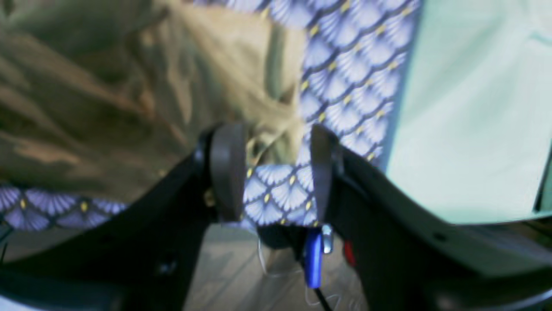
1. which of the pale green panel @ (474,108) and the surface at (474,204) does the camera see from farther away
the surface at (474,204)
